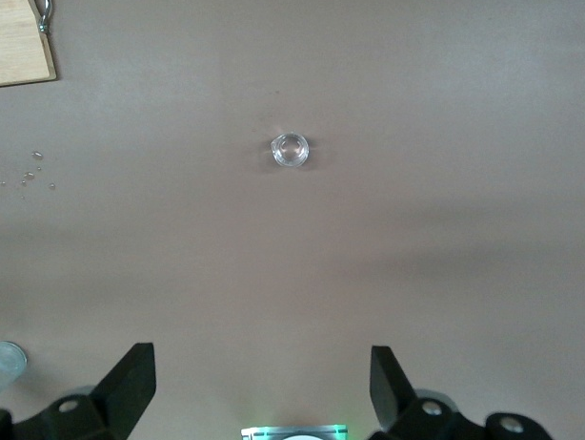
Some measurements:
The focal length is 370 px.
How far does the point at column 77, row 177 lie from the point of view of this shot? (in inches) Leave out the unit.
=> 22
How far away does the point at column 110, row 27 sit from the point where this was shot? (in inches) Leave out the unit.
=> 20
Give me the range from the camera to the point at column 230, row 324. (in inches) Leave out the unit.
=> 25
